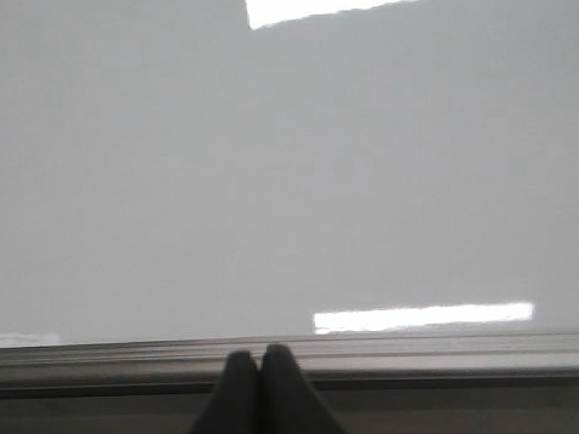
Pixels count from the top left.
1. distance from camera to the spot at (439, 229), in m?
0.293m, roughly.
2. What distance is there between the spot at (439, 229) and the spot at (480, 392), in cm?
Approximately 7.9cm.
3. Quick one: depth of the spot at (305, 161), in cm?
Roughly 30.8cm from the viewpoint.
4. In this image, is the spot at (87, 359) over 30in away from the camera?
no
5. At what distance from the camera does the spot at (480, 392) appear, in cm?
About 28.7cm.
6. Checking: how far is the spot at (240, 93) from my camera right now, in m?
The spot at (240, 93) sits about 0.320m away.
